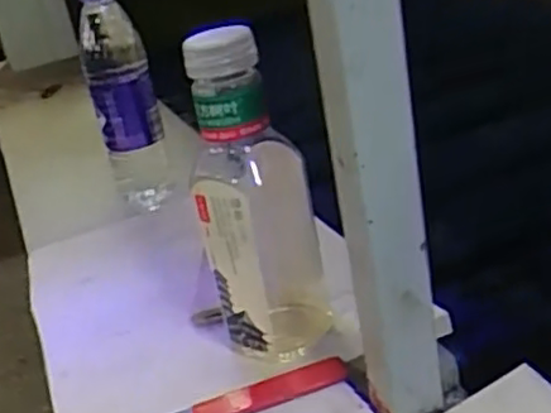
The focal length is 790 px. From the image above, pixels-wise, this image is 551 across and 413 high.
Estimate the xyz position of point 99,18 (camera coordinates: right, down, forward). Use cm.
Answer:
(-17.2, -18.4, 76.9)

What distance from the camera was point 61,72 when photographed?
134.6 cm

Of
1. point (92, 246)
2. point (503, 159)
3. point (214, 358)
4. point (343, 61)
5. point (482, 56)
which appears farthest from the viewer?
point (482, 56)

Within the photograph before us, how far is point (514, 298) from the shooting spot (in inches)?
25.21

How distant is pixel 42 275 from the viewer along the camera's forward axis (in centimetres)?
68.5

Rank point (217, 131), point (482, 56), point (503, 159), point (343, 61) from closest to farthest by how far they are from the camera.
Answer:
1. point (343, 61)
2. point (217, 131)
3. point (503, 159)
4. point (482, 56)

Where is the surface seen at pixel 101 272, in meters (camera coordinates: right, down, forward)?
(-0.148, 0.056, 0.667)

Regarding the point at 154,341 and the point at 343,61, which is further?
the point at 154,341

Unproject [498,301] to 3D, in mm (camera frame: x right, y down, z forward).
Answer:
(176, 75, 644)

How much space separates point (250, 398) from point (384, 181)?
0.574ft

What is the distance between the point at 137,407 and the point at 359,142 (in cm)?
23.2

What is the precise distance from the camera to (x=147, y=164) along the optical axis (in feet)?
2.63

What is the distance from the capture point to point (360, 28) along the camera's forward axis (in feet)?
1.10

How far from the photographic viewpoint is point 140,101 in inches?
30.20

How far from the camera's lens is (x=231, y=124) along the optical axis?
17.68 inches

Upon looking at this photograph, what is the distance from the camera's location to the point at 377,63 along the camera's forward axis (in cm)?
34.0

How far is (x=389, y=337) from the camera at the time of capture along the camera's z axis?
41.6cm

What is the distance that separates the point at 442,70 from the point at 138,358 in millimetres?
792

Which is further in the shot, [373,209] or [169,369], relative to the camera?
[169,369]

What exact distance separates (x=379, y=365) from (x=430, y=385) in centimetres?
2.8

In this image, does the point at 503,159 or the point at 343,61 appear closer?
the point at 343,61

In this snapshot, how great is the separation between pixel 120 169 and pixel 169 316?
28.4 cm

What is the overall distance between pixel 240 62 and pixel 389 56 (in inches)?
4.72
